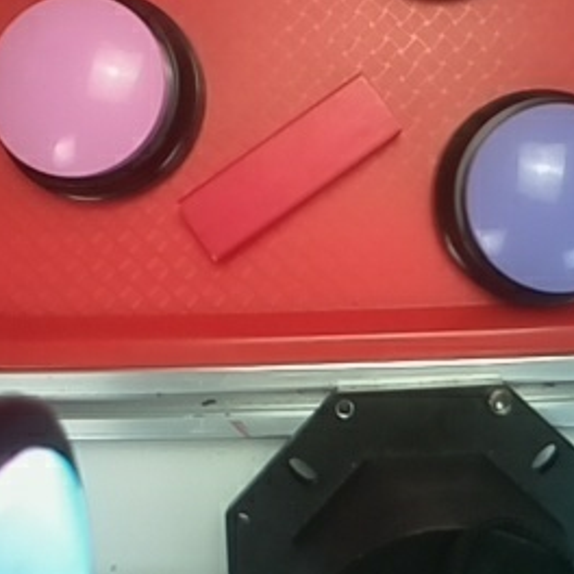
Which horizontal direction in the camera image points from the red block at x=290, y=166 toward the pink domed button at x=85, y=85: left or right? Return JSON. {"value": "left"}
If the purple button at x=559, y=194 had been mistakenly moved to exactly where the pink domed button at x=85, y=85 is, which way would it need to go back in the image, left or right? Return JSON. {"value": "right"}
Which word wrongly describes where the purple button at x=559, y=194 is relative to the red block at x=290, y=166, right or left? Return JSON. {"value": "left"}
